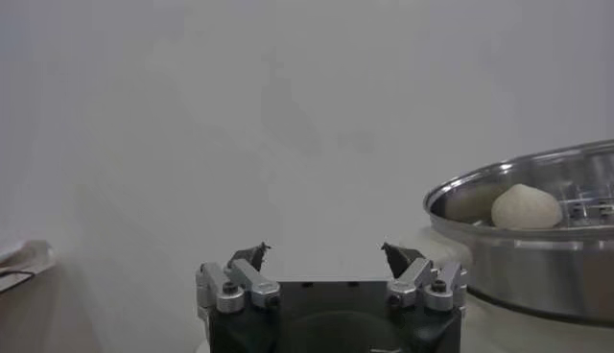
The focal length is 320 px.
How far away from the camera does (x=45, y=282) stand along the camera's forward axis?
0.656 m

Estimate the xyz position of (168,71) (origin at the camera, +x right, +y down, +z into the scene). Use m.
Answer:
(-0.273, -0.207, 0.612)

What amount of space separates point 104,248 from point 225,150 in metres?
0.331

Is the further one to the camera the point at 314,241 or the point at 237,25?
the point at 314,241

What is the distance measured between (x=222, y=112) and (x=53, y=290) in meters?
0.520

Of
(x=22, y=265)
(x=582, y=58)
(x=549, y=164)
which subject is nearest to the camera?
(x=549, y=164)

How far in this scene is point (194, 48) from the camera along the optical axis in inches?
23.97

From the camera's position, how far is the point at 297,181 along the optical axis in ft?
2.166

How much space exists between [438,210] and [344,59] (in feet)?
1.226

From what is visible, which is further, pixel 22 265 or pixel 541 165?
pixel 22 265

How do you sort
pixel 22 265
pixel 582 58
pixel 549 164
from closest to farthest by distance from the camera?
pixel 549 164 → pixel 22 265 → pixel 582 58

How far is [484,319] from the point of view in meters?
0.288

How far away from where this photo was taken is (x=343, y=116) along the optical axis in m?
0.645

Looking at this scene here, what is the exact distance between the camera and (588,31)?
0.644 m

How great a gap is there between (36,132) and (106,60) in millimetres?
197

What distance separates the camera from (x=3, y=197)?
2.046 ft

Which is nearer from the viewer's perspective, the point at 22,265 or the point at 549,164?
the point at 549,164

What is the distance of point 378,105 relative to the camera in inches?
25.39

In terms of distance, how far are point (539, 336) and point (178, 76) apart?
25.82 inches

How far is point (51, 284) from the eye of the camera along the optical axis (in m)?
0.658

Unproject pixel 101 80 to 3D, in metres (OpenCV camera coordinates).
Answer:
(-0.402, -0.189, 0.606)

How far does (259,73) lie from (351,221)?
1.178 feet

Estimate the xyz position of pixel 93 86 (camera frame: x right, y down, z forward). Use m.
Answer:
(-0.417, -0.177, 0.607)
